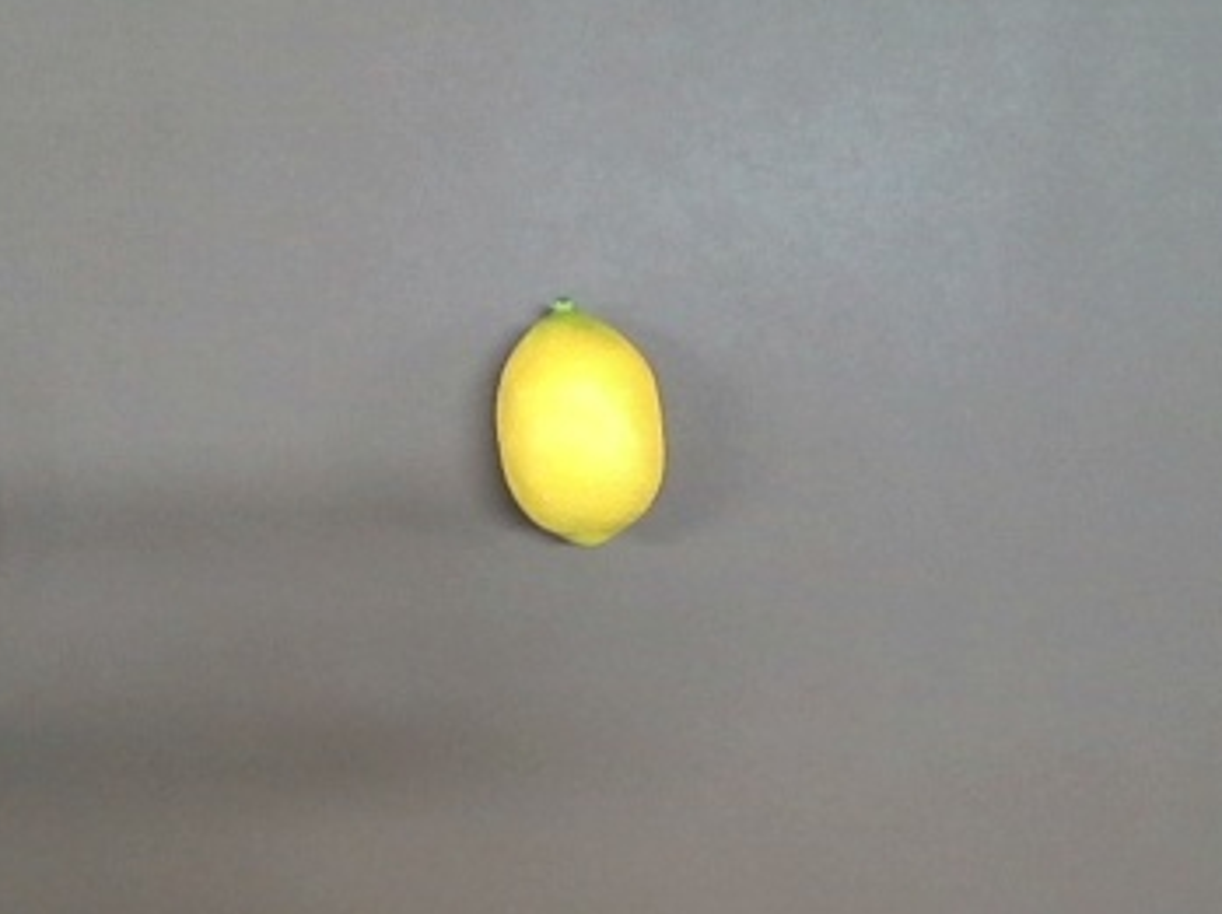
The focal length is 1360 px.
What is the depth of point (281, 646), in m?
0.58
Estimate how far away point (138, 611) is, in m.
0.57
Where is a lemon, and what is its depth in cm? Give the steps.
Location: (575, 400)
Edge pixels: (581, 313), (581, 544)
Size in pixels = 544 - 313 = 231 px
True size ≈ 8.7 cm
Distance from the camera = focal length × true size / size in pixels = 1360 × 8.7 / 231 = 51.2 cm
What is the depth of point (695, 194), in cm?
52.8
